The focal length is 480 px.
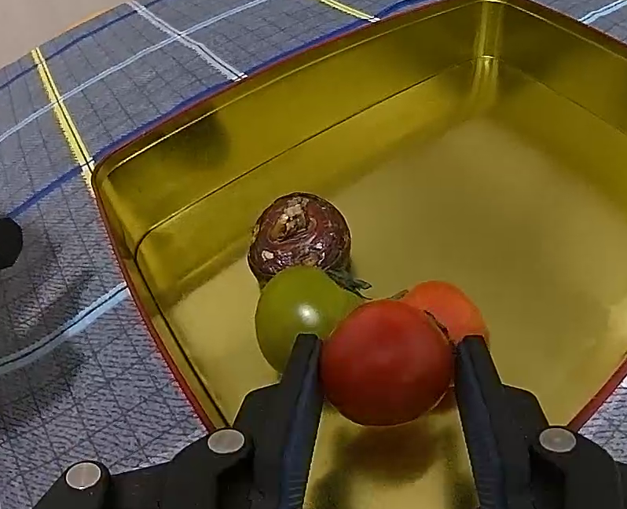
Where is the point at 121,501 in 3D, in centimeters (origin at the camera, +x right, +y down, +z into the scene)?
(-3.5, 4.3, 7.2)

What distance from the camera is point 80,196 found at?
9.55 inches

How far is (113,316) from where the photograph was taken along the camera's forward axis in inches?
7.55

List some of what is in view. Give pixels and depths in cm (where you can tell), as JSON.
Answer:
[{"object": "orange fruit", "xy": [447, 306]}, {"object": "gold tin", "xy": [618, 85], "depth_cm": 19.7}, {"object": "red tomato", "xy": [386, 361], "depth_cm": 10.2}]

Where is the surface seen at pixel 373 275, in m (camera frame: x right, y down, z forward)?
(0.023, 0.008, 0.184)

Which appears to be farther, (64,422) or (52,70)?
(52,70)

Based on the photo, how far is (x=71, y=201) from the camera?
241mm

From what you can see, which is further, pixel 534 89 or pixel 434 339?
pixel 534 89

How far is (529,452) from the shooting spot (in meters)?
0.072

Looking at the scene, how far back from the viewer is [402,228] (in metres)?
0.196

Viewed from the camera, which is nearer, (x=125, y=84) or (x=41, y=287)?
(x=41, y=287)

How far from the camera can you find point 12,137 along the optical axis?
0.296 metres

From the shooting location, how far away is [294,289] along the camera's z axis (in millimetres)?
146

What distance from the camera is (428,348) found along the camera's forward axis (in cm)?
10.4

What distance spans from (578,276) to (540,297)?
20mm

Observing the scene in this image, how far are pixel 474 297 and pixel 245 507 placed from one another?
12.6cm

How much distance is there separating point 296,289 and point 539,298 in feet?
0.300

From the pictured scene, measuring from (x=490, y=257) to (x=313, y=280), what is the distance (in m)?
0.077
